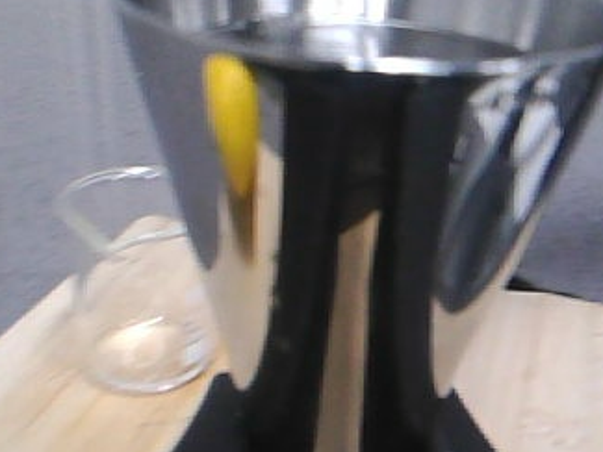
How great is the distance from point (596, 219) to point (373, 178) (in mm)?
433

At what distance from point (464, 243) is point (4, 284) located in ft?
1.131

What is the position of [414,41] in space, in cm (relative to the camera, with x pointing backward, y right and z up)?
(-10.8, 1.4, 2.2)

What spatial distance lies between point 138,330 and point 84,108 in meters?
0.286

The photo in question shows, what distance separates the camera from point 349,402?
3.30 inches

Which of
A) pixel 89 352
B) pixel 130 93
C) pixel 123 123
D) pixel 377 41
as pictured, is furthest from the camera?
pixel 130 93

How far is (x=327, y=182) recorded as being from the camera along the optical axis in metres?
0.068

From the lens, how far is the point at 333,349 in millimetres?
80

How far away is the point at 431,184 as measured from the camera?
0.225ft

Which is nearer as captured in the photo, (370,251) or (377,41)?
(370,251)

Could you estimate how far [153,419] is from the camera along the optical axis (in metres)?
0.289

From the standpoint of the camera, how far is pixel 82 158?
51.2cm

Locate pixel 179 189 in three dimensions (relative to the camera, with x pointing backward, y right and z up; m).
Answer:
(-0.082, -0.011, 0.003)

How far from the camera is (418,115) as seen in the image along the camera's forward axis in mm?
64

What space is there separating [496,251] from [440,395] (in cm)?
1.9

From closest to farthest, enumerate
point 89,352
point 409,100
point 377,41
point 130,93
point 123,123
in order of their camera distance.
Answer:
point 409,100 < point 377,41 < point 89,352 < point 123,123 < point 130,93

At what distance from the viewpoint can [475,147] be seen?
0.224ft

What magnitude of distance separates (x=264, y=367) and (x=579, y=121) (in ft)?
0.117

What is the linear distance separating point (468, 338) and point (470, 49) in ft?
0.119

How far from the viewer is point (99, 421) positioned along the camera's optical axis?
0.288 metres

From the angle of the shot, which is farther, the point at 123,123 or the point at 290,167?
the point at 123,123

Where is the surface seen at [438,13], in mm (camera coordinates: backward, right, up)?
(-110, 17, 26)

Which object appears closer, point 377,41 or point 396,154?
point 396,154
